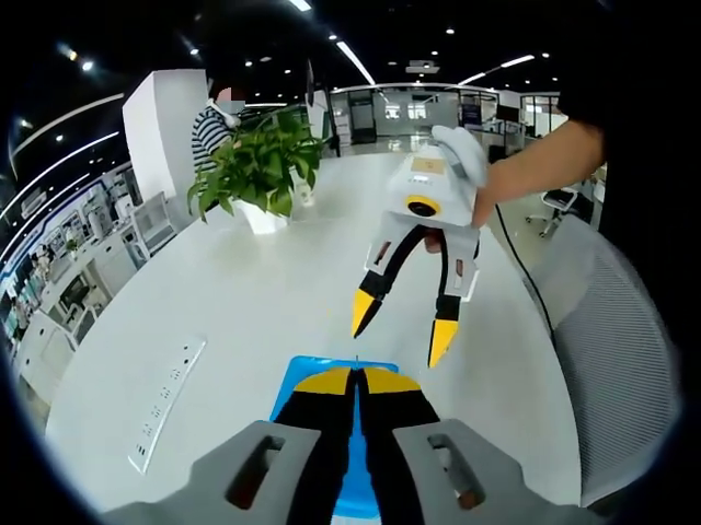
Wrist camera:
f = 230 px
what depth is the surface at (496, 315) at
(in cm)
31 centimetres
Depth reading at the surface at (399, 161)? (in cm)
129 centimetres
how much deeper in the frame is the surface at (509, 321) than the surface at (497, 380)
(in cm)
7 centimetres
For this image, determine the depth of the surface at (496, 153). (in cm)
393 centimetres
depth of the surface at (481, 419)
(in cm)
19 centimetres
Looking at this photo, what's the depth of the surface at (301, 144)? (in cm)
54 centimetres
